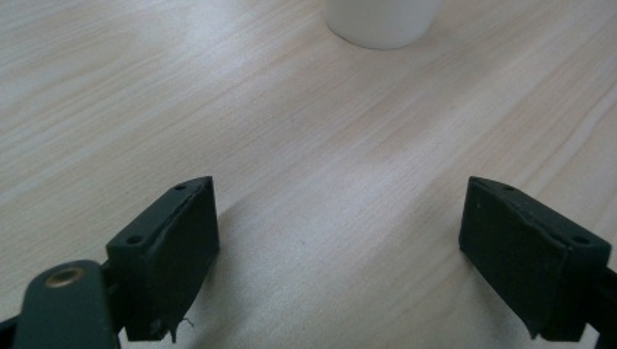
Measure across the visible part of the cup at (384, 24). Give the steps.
Actual span: about 4.9 cm
Endpoints: (328, 24), (430, 24)
Span in the image = 430 - 328 = 102 px
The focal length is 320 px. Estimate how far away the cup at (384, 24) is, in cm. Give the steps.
Distance from the camera = focal length * actual span / span in the image = 320 * 4.9 / 102 = 15.4 cm
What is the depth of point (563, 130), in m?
0.135
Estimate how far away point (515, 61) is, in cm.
15.3
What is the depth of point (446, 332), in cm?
9.6
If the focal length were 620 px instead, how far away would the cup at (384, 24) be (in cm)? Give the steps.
Distance from the camera = focal length * actual span / span in the image = 620 * 4.9 / 102 = 29.8 cm
